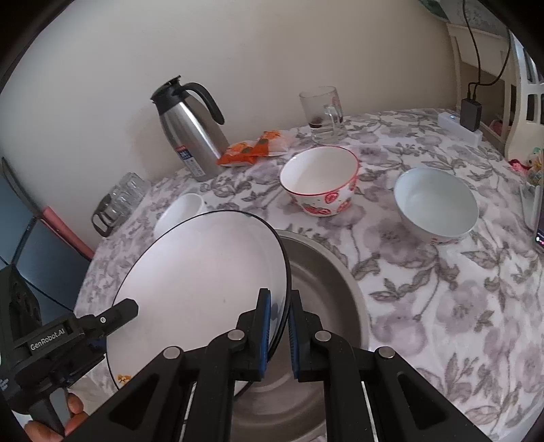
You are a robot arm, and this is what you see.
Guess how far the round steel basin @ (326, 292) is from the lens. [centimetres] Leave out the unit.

18.5

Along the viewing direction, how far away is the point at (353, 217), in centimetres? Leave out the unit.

27.7

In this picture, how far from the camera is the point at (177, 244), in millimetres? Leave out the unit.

188

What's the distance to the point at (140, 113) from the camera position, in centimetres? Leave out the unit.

48.0

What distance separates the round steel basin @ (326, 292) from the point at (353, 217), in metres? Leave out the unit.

0.136

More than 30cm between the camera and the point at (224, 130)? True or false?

true

